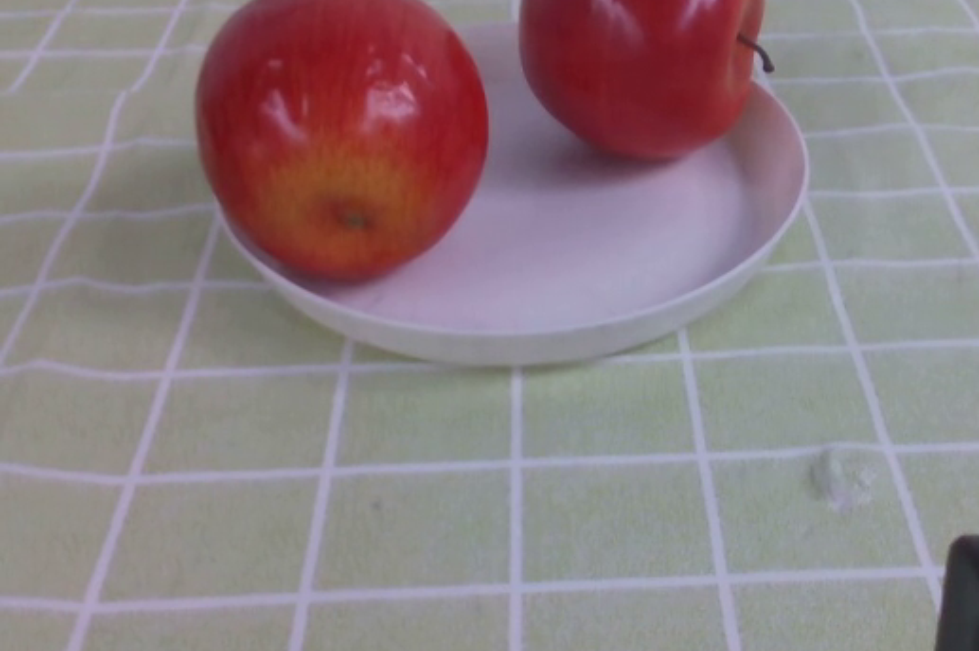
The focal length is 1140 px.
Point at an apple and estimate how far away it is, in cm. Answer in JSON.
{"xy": [343, 105], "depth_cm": 29.7}
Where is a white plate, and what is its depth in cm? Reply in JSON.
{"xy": [578, 256], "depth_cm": 36.1}
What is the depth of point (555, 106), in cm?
37.4
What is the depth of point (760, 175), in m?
0.382
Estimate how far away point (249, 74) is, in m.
0.297
